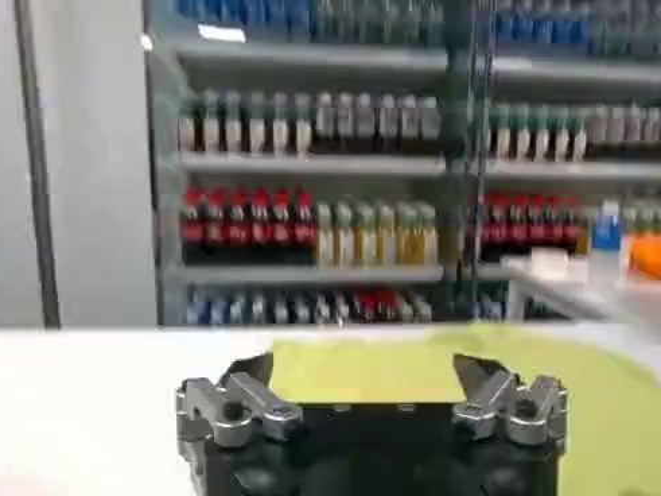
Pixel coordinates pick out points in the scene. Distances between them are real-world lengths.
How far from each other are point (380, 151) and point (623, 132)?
0.91 metres

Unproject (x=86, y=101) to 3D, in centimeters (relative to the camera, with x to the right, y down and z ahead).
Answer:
(-102.7, -61.6, 189.0)

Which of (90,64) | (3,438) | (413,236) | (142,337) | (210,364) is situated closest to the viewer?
(3,438)

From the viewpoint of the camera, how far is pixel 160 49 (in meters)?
1.34

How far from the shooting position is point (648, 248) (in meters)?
1.18

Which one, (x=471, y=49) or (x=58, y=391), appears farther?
(x=471, y=49)

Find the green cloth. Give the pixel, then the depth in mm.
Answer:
(621, 411), 511 mm

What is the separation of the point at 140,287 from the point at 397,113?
53.44 inches

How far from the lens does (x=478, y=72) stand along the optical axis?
1347mm

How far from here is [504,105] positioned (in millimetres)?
1567

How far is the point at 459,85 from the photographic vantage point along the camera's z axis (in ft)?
4.62

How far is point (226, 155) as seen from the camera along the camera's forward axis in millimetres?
1429

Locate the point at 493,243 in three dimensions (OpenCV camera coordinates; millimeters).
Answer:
(583, -17, 1577)

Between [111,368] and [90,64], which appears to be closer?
[111,368]

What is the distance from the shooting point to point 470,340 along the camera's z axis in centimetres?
73.2

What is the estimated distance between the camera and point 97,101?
1891mm

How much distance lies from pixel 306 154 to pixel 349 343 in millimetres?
899

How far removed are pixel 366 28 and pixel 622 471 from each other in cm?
141.4
